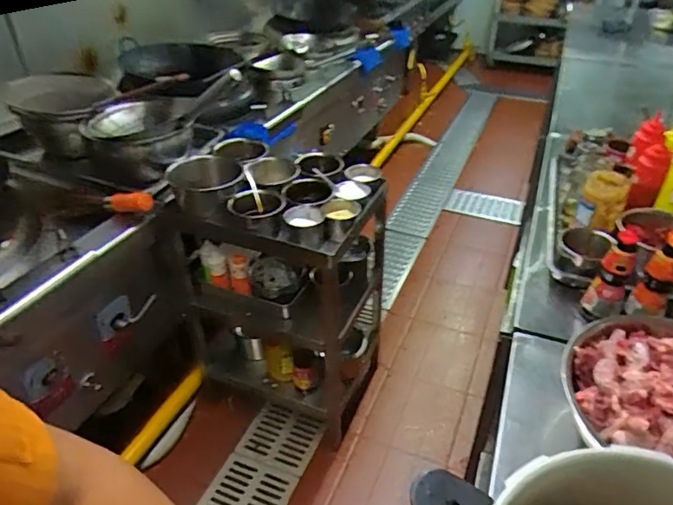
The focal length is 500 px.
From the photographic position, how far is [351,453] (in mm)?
1638

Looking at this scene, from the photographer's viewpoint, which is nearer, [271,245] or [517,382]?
[517,382]

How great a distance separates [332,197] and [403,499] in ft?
3.106

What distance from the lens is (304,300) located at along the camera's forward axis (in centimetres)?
145.1

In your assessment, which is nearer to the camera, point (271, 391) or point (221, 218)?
point (221, 218)

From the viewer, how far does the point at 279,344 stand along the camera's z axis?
1518mm

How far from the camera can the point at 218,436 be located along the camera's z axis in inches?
67.08

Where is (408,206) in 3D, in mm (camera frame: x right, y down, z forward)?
(410, -256, 2805)

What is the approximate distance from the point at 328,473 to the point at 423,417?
1.350 ft

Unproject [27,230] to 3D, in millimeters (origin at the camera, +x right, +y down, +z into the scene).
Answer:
(-728, -52, 1229)

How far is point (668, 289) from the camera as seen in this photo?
0.895 metres

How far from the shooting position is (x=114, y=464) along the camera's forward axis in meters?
0.354

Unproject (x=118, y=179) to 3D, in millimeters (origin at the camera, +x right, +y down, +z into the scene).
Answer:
(-602, -203, 1426)

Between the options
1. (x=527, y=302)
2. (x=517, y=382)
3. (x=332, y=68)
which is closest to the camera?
(x=517, y=382)

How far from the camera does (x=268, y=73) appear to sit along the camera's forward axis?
6.896 ft

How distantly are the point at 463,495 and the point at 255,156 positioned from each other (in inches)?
45.92

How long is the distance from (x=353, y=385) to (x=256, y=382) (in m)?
0.322

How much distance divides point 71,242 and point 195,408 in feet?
2.620

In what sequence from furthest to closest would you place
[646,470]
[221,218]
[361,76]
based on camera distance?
[361,76] > [221,218] > [646,470]

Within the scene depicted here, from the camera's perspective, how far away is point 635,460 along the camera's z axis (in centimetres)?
50.6

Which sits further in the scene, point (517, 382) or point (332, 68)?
point (332, 68)

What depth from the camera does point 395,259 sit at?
2422 millimetres

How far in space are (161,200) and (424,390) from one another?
1.177 meters
